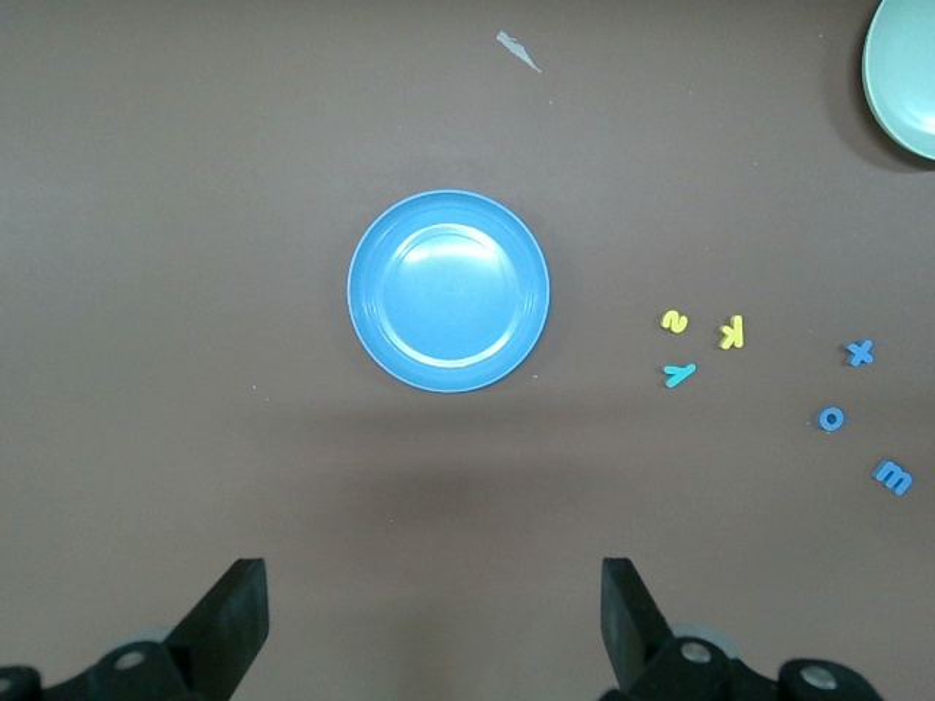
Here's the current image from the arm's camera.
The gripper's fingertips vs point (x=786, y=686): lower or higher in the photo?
higher
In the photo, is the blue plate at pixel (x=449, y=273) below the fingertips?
no
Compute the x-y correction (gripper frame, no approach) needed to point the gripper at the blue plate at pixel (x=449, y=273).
left 13 mm / up 109 mm
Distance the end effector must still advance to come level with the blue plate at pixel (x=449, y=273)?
411 mm
